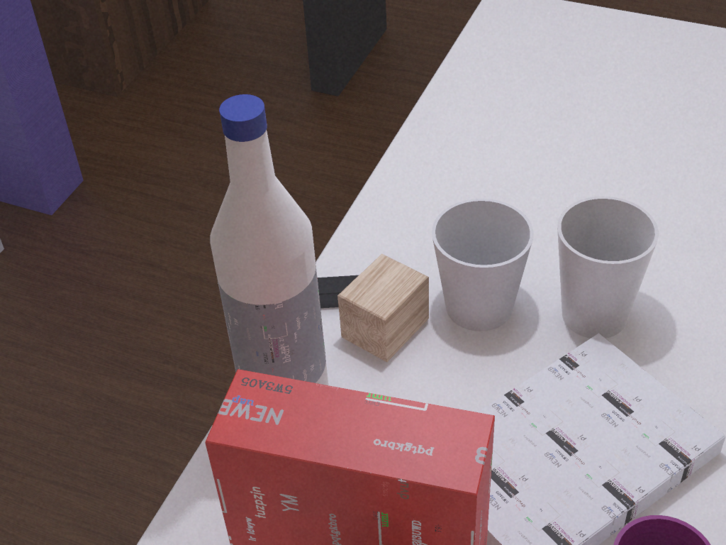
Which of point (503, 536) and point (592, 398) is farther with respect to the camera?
point (592, 398)

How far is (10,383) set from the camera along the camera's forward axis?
2.039 meters

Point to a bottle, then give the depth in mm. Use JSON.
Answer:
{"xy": [265, 257], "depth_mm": 777}

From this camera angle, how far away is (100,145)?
2542mm

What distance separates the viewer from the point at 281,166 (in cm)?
245.8

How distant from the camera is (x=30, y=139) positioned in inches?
87.99

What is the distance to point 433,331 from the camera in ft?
3.216

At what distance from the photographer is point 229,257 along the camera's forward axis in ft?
2.569

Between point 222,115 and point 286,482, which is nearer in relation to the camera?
point 286,482

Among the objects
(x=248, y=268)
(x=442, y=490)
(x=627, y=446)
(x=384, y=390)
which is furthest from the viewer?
(x=384, y=390)

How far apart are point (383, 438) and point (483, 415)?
0.207ft

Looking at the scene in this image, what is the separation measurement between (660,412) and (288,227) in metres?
0.341

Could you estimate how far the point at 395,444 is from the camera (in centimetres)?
65.1

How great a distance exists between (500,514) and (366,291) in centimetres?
23.0

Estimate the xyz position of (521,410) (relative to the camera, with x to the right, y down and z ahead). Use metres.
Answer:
(0.129, 0.112, 0.884)

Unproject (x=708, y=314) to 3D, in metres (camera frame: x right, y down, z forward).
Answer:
(0.311, 0.038, 0.979)

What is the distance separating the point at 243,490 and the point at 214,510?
7.15 inches

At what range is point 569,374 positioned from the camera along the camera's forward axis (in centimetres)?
90.9
